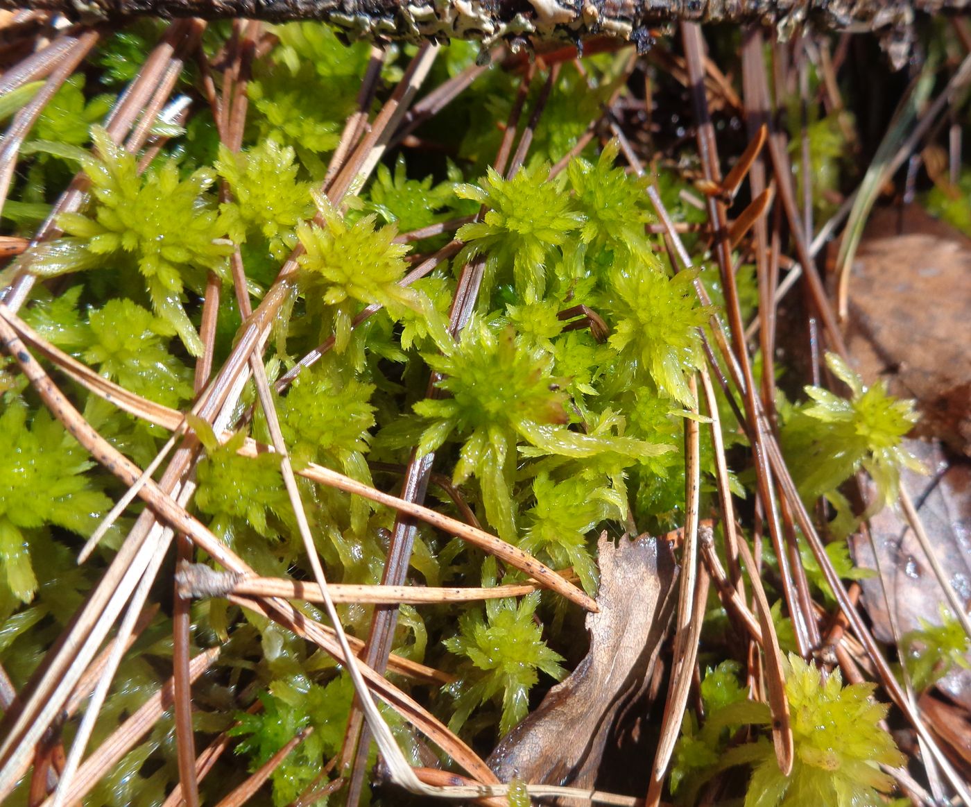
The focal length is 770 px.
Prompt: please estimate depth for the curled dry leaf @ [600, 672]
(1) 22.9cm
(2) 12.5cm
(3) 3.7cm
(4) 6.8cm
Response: 4

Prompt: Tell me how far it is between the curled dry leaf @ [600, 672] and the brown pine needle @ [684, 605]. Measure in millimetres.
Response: 10mm.

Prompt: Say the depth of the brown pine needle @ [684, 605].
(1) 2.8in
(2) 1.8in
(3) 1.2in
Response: 1

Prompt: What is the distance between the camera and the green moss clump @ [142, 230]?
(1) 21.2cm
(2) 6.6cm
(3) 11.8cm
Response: 2

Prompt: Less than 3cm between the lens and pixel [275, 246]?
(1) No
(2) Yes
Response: 1

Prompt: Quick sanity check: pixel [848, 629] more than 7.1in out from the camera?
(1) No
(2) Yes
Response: 1

